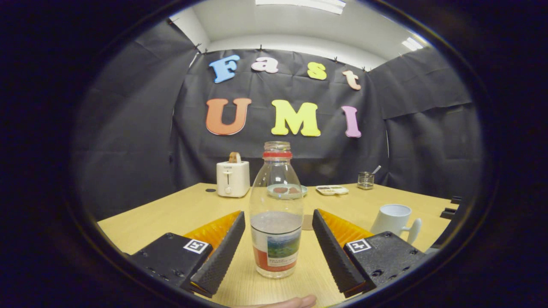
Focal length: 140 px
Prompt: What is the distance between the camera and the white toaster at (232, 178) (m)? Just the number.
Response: 0.543

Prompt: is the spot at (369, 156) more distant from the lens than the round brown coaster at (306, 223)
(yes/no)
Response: yes

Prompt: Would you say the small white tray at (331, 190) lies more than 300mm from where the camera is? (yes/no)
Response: yes

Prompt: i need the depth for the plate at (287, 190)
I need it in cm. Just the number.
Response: 13.3

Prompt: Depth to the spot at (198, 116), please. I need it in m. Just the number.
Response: 0.809

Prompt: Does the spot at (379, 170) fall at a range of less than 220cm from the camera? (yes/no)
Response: yes

